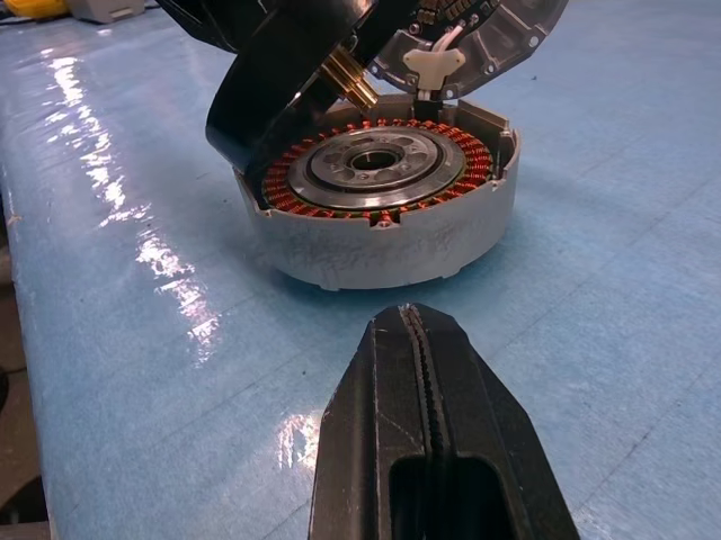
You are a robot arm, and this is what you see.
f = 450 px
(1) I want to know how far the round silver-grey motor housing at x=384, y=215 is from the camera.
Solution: 5.5 in
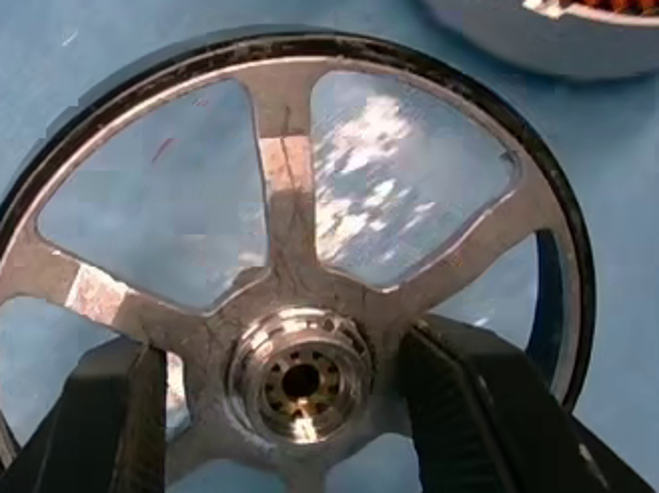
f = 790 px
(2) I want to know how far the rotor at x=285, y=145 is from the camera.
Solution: 3.6 in
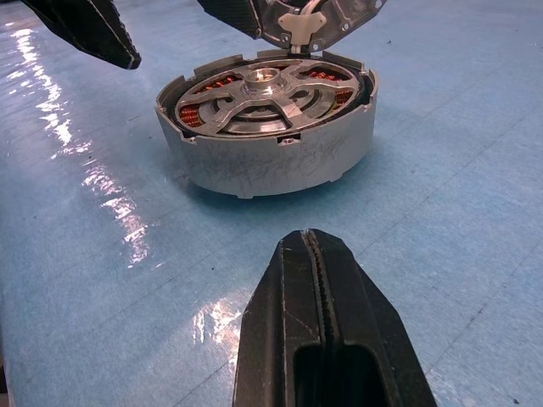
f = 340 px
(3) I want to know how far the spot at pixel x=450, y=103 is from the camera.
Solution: 8.1 in
